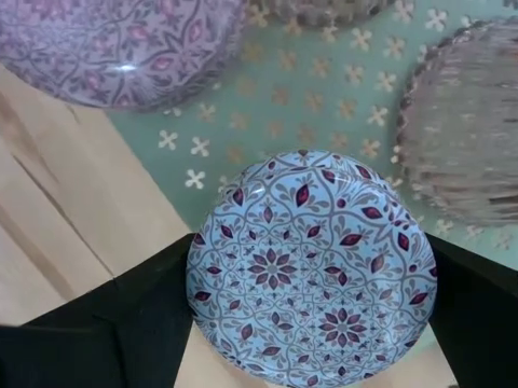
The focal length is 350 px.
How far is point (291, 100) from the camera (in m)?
0.110
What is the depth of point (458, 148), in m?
0.101
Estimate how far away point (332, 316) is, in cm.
8.5
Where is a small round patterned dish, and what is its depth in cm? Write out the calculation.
Pixel: (311, 274)
Endpoints: (187, 276), (435, 276)
Apparent size = 435 - 187 = 248 px
Physical size: about 6.0 cm
Depth = focal length * physical size / apparent size = 350 * 6.0 / 248 = 8.5 cm
